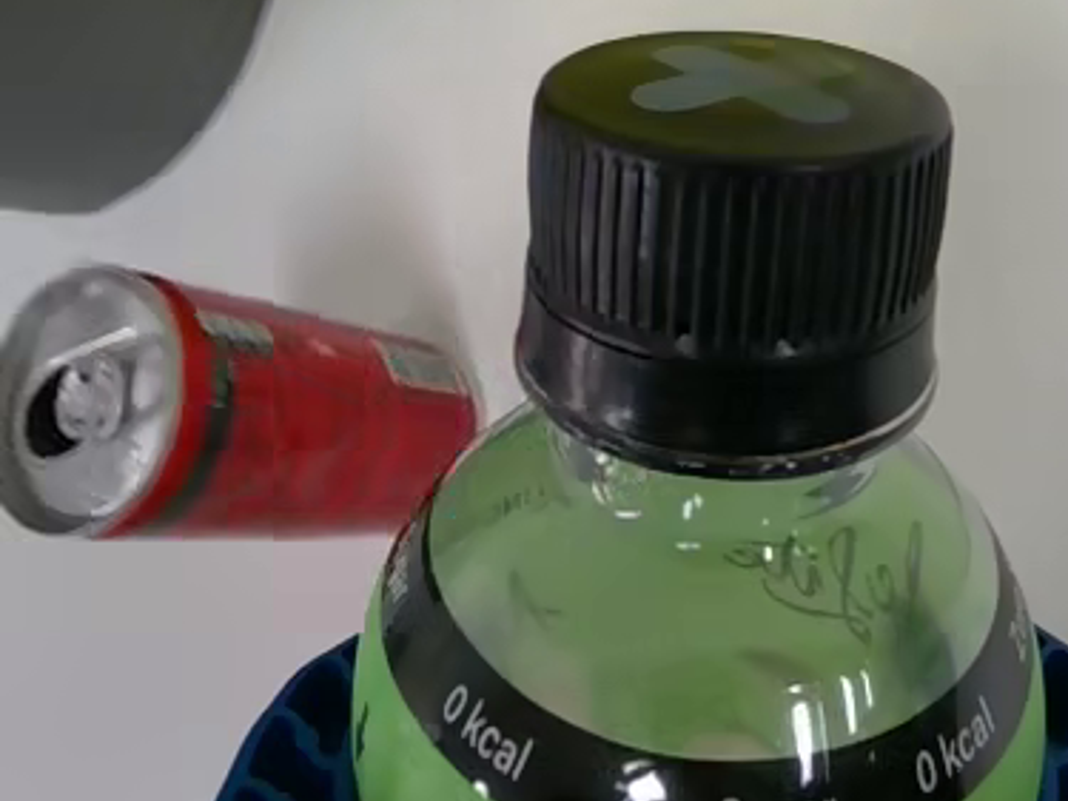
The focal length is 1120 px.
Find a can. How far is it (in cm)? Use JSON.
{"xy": [229, 406], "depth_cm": 21.1}
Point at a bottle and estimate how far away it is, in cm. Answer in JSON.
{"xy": [699, 696], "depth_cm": 9.5}
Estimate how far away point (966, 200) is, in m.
0.255
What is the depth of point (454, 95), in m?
0.319
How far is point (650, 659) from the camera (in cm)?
9.6
